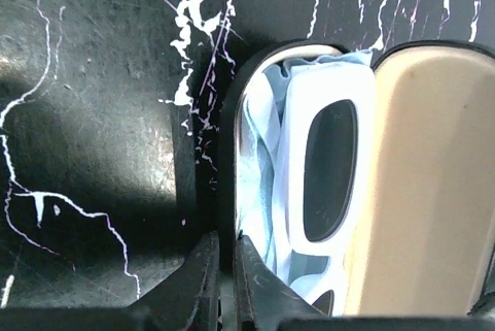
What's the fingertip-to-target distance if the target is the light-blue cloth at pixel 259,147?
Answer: About 4.4 centimeters
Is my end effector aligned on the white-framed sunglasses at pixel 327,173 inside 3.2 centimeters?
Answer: Nope
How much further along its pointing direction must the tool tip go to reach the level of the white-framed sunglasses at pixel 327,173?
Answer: About 1.2 centimeters
